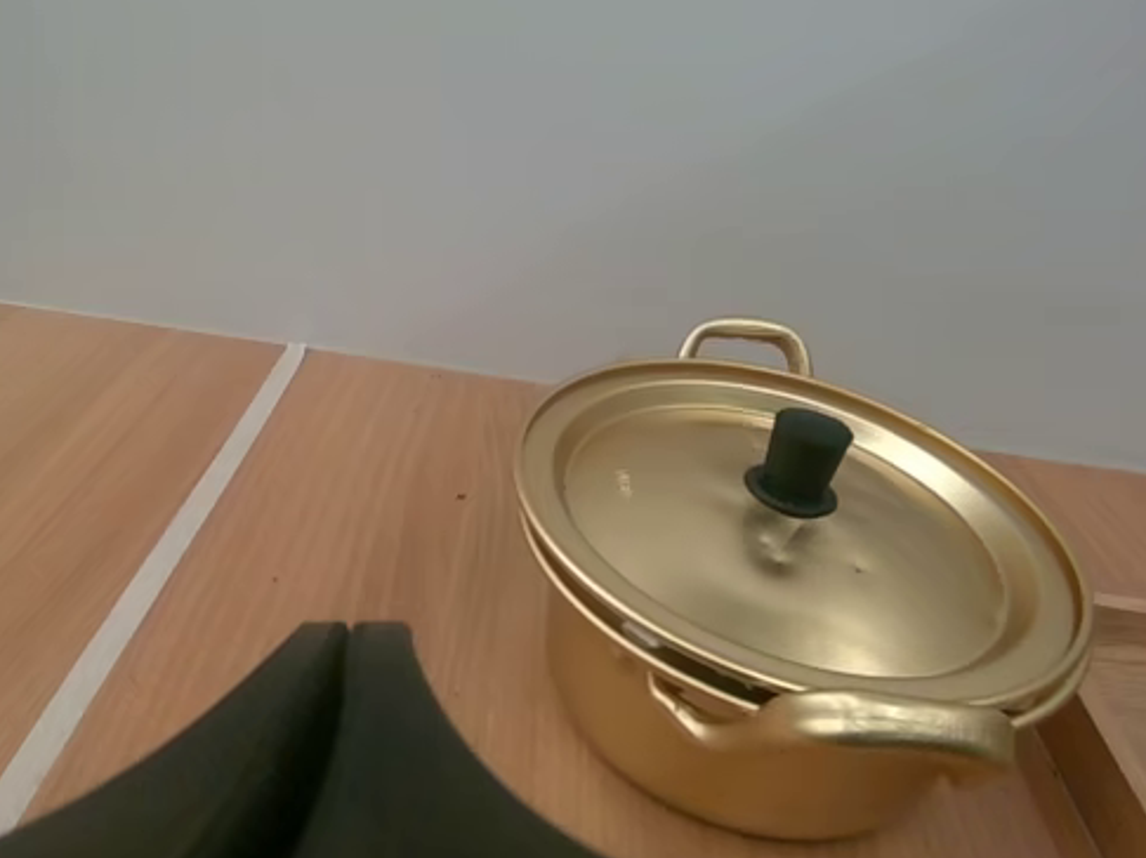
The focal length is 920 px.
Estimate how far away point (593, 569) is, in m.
0.248
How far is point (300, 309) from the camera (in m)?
0.497
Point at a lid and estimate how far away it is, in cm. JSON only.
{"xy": [809, 557], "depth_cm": 25.8}
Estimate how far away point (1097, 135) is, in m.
0.395
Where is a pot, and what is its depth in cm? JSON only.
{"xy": [814, 614], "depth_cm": 24.0}
